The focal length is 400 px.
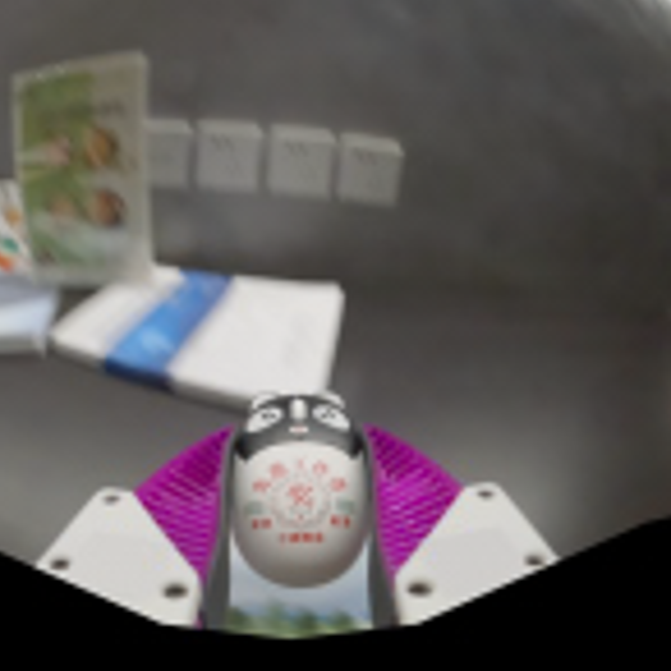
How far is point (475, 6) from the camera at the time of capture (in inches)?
17.39

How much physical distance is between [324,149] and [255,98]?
4.84 inches

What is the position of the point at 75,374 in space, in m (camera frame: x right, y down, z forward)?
(-0.264, 0.050, 0.353)

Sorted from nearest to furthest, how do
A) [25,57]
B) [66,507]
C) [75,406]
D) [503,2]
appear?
[66,507]
[75,406]
[25,57]
[503,2]

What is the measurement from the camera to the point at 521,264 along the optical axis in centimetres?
68.2

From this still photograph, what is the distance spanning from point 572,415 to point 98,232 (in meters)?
0.650

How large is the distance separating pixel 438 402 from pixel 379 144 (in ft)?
1.206

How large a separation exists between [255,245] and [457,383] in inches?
13.92

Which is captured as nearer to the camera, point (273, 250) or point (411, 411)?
point (411, 411)

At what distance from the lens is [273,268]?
61.2cm

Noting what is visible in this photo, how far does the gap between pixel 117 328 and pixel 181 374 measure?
4.43 inches

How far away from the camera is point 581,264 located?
2.314 ft

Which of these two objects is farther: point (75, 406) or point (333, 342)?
point (333, 342)

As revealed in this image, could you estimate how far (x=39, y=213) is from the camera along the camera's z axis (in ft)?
1.422

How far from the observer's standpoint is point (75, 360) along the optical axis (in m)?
0.371

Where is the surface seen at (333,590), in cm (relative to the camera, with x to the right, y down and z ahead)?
(0.4, 16.7, 22.1)

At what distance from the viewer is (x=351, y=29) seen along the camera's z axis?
17.58 inches

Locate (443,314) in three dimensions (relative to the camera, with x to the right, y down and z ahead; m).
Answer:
(0.168, -0.029, 0.610)

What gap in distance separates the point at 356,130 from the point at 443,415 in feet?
1.324

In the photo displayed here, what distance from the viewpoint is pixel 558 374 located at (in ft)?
1.612

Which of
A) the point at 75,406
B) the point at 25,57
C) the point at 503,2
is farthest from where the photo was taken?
the point at 503,2

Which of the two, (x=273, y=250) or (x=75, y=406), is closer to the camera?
(x=75, y=406)

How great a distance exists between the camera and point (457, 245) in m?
0.643
